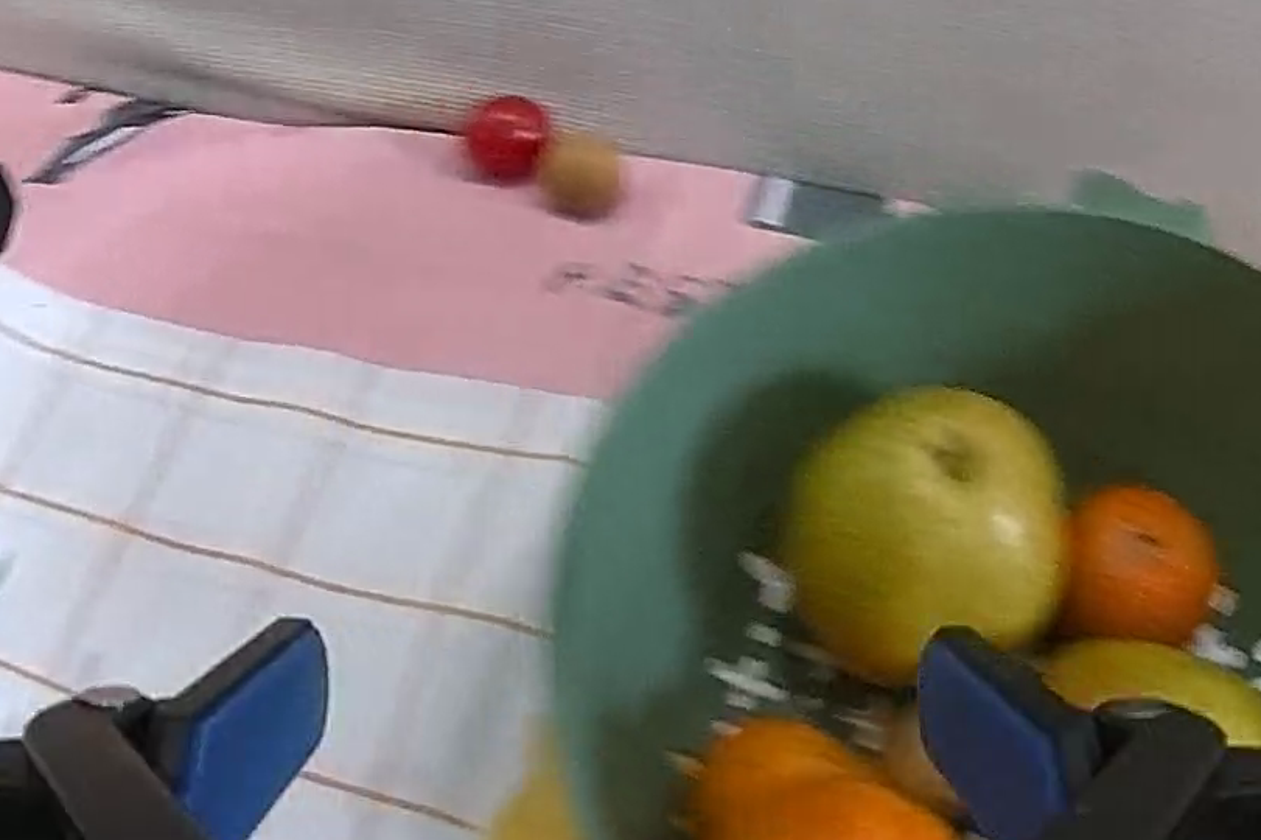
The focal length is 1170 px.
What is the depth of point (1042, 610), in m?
0.23
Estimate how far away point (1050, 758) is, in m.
0.10
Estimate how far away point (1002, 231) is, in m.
0.25
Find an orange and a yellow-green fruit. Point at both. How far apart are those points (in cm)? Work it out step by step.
Orange: at (1140, 557), depth ≈ 24.3 cm
Yellow-green fruit: at (924, 515), depth ≈ 22.4 cm
Difference across the image ≈ 5.8 cm
Depth difference = 24.3 - 22.4 = 1.9 cm
Straight-line distance = √(difference across the image² + depth difference²) = √(5.8² + 1.9²) = 6.1 cm
